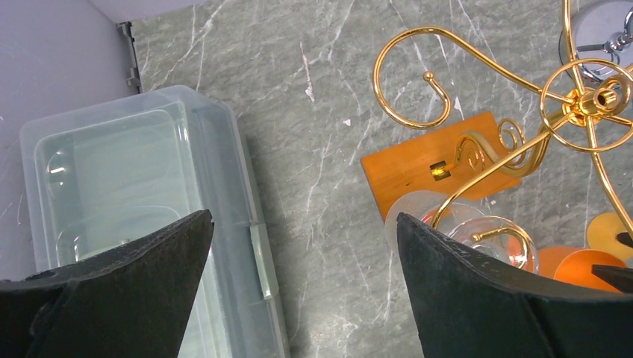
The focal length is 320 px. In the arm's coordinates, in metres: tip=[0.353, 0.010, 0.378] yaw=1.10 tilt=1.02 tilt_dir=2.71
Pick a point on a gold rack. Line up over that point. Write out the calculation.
Gold rack: at (592, 104)
Where the gripper would land: (325, 223)
Error right in the picture ≈ 0.161 m
Error up in the picture ≈ 0.066 m
Picture right, in the arm's axes = (cos(yaw), sin(yaw)) = (cos(1.10), sin(1.10)) = (0.454, 0.891)
Picture up, in the arm's axes = (-sin(yaw), cos(yaw)) = (-0.891, 0.454)
Move = error right · picture right + error up · picture up = 0.161 · (0.454, 0.891) + 0.066 · (-0.891, 0.454) = (0.014, 0.173) m
Target = tip + move = (0.353, 0.010) + (0.014, 0.173) = (0.367, 0.183) m
Distance to move = √(0.014² + 0.173²) = 0.174 m
Lined up before moving (within 0.02 m)? 0.174 ≥ 0.02, so no
